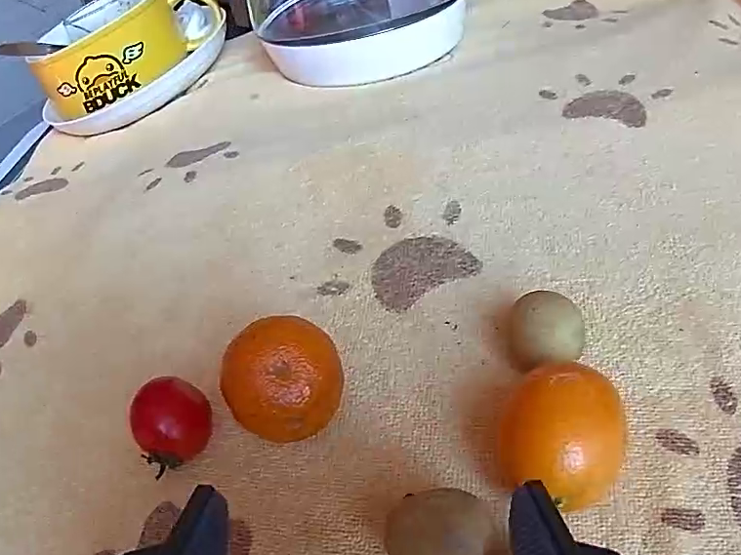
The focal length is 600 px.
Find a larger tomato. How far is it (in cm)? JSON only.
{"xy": [170, 413], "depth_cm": 19.2}
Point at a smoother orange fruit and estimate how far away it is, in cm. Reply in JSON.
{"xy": [278, 364], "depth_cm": 18.3}
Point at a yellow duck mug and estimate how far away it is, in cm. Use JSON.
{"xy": [121, 43], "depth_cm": 39.4}
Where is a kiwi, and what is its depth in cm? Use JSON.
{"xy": [441, 535], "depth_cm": 14.6}
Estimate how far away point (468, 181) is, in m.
0.27
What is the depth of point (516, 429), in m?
0.15
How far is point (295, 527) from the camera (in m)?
0.18
